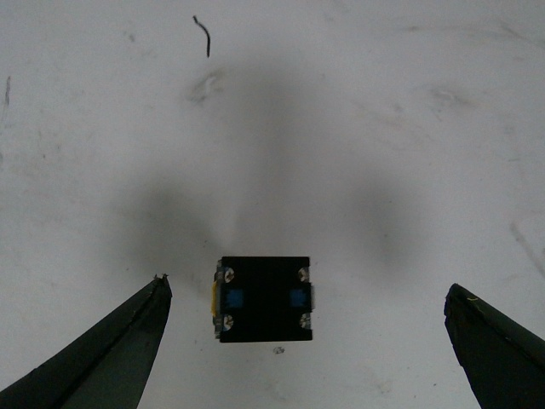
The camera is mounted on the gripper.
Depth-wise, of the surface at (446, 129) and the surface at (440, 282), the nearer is the surface at (440, 282).
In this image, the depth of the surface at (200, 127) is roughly 209mm.
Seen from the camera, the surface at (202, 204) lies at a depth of 196mm.
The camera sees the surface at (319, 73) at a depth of 233mm.
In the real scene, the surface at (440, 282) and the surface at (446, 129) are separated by 107mm, point to point.
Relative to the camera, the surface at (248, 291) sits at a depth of 118mm.
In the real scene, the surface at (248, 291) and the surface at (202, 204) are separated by 90mm, point to point.
